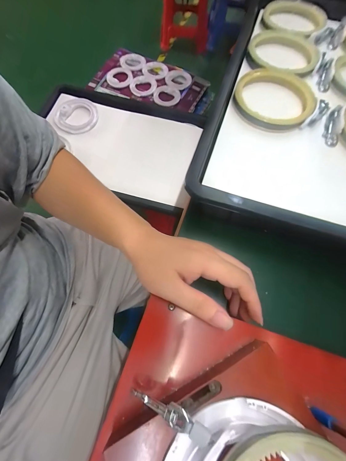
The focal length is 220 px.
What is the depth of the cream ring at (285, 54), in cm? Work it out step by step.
Edge pixels: (248, 45), (319, 59)
Real size ≈ 13.1 cm
Size in pixels = √((319 − 248)² + (59 − 45)²) = 72 px
Distance = focal length × real size / size in pixels = 220 × 13.1 / 72 = 40.0 cm
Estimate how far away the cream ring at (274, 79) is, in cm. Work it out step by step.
Edge pixels: (233, 99), (316, 99)
Real size ≈ 13.3 cm
Size in pixels = 316 − 233 = 83 px
Distance = focal length × real size / size in pixels = 220 × 13.3 / 83 = 35.3 cm
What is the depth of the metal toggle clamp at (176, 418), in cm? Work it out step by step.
Edge pixels: (133, 389), (204, 447)
Real size ≈ 7.1 cm
Size in pixels = √((204 − 133)² + (447 − 389)²) = 92 px
Distance = focal length × real size / size in pixels = 220 × 7.1 / 92 = 17.0 cm
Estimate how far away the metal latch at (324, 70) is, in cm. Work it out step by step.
Edge pixels: (329, 57), (320, 92)
Real size ≈ 6.3 cm
Size in pixels = √((329 − 320)² + (92 − 57)²) = 36 px
Distance = focal length × real size / size in pixels = 220 × 6.3 / 36 = 38.5 cm
